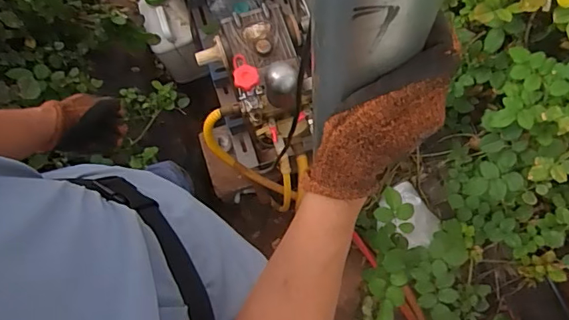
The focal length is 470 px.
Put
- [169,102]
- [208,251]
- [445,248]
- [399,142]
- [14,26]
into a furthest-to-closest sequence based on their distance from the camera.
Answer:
[14,26], [169,102], [445,248], [208,251], [399,142]

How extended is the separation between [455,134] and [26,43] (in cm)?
119.9

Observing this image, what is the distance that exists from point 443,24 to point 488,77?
83.9cm

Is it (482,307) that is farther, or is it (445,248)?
(482,307)

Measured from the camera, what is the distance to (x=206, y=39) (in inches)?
52.09

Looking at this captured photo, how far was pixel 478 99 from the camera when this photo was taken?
1.162m

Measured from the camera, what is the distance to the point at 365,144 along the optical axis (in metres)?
0.313

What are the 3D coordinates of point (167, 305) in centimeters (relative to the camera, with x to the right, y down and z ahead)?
(-9.8, 12.2, 39.9)

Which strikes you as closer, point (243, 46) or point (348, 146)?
point (348, 146)

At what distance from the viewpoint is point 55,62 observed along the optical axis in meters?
1.357

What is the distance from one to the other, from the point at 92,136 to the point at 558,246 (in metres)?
0.952

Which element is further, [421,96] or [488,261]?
[488,261]

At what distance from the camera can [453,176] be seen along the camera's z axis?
3.746 feet

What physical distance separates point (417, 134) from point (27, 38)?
1.321 metres

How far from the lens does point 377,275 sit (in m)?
0.903

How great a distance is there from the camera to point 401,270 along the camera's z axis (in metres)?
0.905

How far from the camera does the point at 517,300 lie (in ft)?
3.726

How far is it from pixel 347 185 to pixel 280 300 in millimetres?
97

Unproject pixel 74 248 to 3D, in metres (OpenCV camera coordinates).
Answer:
(-0.145, 0.061, 0.333)

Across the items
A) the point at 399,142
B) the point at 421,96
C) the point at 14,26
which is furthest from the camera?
the point at 14,26

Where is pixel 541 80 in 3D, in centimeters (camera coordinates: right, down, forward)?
(49.2, -15.3, 87.0)

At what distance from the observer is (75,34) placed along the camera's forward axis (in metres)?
1.385

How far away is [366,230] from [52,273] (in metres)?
1.049
